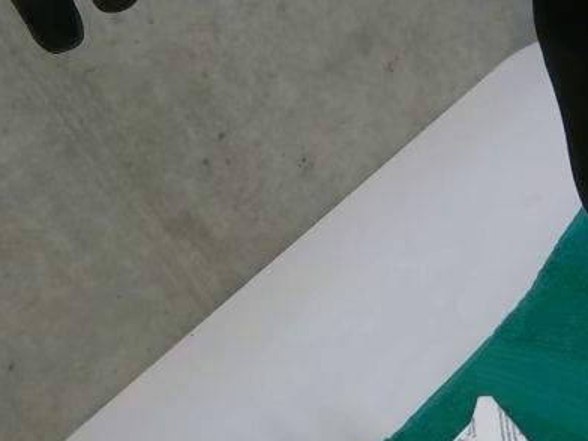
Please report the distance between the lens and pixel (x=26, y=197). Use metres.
~0.639 m
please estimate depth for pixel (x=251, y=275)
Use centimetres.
~75.5 cm
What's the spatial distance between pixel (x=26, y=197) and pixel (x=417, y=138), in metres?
~0.525 m
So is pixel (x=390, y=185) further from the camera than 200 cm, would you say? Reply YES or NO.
NO
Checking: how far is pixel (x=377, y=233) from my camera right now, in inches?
~24.6 in
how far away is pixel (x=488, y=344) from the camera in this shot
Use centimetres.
~35.8 cm
